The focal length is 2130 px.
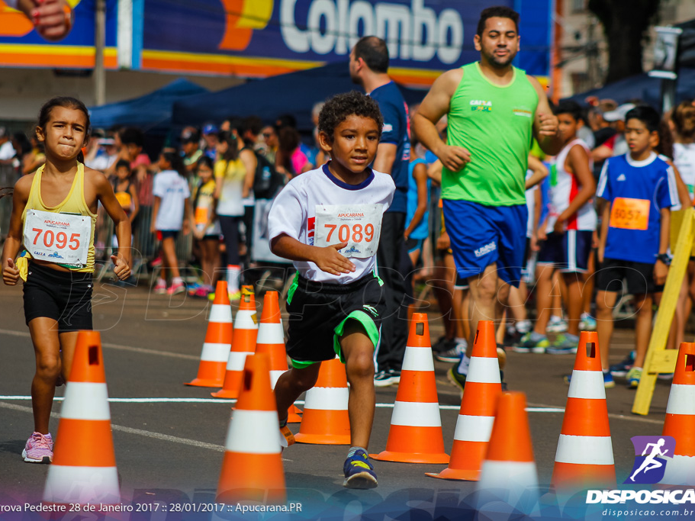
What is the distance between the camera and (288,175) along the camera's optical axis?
1113 inches

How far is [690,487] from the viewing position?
9.49 m

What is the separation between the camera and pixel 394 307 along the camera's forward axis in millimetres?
15766

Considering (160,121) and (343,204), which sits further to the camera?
(160,121)

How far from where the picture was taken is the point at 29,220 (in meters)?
10.4

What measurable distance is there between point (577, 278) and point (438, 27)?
3676 centimetres

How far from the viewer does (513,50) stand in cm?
1372

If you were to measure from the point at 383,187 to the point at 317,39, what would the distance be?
4514 centimetres

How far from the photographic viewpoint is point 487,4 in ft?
194

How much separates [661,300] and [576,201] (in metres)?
5.93

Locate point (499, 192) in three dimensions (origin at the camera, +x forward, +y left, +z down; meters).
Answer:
(13.58, -0.97, -0.43)

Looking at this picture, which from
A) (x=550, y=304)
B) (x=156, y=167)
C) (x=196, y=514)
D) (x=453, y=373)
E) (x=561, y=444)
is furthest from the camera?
(x=156, y=167)

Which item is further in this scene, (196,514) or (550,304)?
(550,304)

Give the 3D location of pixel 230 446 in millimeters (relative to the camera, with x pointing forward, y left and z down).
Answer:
(7241, 397, 633)

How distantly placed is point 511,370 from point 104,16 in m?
33.4

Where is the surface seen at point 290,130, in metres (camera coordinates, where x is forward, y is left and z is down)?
(27.72, 0.74, -1.69)

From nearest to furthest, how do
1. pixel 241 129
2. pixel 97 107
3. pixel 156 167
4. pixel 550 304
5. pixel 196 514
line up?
pixel 196 514, pixel 550 304, pixel 241 129, pixel 156 167, pixel 97 107

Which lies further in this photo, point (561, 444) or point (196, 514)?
point (561, 444)

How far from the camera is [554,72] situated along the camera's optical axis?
71266 millimetres

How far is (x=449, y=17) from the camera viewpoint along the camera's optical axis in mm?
58038

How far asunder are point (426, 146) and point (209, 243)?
615 inches

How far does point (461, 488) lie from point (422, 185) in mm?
10469

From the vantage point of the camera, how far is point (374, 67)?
15446mm
